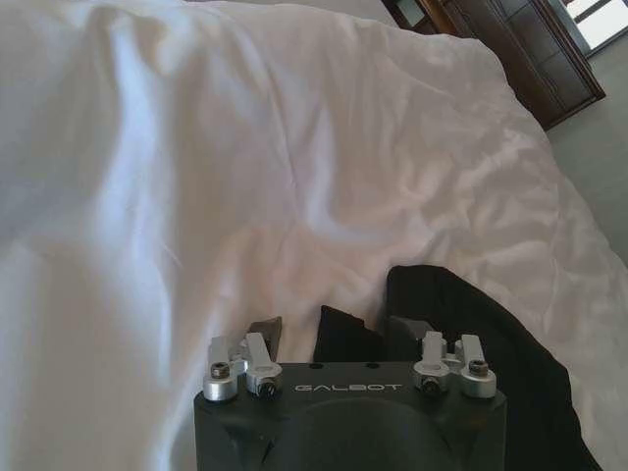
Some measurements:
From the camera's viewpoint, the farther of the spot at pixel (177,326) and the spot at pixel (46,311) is the spot at pixel (177,326).
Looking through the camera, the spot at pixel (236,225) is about 23.4 cm away.
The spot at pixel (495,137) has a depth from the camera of 79.9 cm.
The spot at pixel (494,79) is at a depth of 115.8 cm.
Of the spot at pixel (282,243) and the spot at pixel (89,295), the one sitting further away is the spot at pixel (282,243).
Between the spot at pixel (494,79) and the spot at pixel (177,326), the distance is 126.1 cm.
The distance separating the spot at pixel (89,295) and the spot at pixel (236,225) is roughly 9.3 cm.
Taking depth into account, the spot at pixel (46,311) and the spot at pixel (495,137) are 84.2 cm apart.
